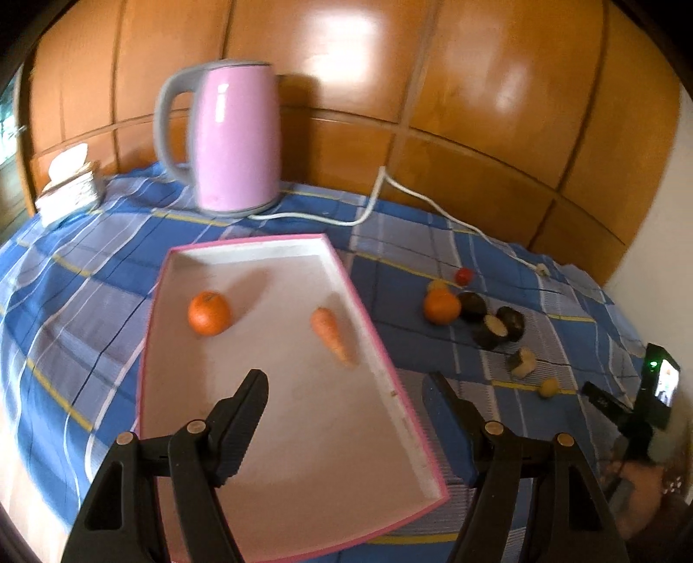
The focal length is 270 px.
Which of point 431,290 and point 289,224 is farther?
point 289,224

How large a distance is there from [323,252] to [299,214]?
0.11 metres

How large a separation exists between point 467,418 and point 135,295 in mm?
329

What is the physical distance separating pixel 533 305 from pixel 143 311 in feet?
1.84

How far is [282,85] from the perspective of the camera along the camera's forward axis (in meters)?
0.38

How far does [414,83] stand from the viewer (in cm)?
35.4

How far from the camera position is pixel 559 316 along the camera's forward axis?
14.24 inches

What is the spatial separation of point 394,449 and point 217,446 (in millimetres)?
153

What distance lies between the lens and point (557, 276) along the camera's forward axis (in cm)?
47.3

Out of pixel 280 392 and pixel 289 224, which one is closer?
pixel 280 392

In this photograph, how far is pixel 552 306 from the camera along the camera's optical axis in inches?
14.55

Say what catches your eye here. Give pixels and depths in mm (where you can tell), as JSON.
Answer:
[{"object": "tissue box", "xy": [69, 186]}, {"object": "pink-rimmed white tray", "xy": [365, 321], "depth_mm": 229}, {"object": "pink kettle", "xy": [236, 134], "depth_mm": 288}, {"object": "small red fruit", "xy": [464, 276], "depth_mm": 354}, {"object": "carrot", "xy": [332, 334], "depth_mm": 229}]

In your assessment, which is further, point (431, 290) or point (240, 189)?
point (240, 189)

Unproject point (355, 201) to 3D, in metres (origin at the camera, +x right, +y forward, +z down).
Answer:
(0.021, 0.470, -0.186)

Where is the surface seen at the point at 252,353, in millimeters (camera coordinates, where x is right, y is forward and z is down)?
(-79, 218, 44)

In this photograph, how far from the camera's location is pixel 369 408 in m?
0.20

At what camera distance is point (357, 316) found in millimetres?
241

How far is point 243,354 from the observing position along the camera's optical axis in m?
0.21
